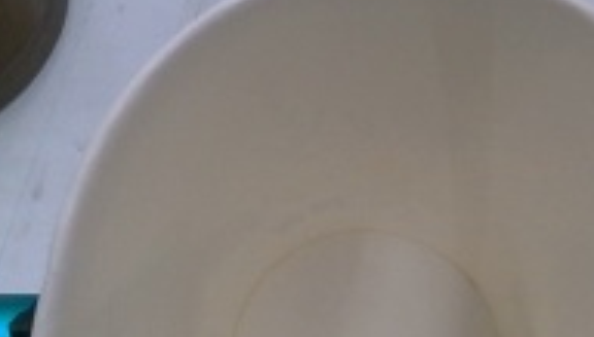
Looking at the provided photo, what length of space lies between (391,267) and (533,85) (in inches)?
2.13

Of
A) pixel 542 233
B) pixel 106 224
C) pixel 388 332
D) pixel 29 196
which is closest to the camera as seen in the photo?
pixel 106 224

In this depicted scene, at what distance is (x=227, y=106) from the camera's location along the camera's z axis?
0.095 meters

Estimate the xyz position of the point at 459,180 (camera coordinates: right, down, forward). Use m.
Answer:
(0.028, 0.002, 0.116)

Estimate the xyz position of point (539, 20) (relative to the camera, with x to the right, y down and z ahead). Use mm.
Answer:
(31, -19, 89)

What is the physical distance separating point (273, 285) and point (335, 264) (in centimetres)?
1.3

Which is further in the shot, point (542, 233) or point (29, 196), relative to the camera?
point (29, 196)

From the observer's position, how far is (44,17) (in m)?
0.228

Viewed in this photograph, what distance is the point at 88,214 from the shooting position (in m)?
0.081

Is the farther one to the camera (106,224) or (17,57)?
(17,57)

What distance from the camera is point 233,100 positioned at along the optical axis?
9.5cm

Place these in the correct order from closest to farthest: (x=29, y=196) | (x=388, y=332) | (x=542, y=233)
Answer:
(x=542, y=233) → (x=388, y=332) → (x=29, y=196)

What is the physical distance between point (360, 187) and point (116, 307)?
0.055 m

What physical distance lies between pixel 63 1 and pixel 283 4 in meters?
0.169

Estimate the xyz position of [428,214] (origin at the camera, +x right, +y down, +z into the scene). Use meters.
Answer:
(0.025, 0.009, 0.128)

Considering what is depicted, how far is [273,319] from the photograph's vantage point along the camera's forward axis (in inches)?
5.20

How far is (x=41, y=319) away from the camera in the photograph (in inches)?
2.91

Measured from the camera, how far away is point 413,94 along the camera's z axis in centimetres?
10.3

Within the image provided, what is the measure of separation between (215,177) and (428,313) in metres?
0.056

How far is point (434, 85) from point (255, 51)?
2.7 centimetres

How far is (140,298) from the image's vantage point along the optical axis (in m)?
0.090

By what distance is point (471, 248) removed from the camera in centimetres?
12.6

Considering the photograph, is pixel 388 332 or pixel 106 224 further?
pixel 388 332
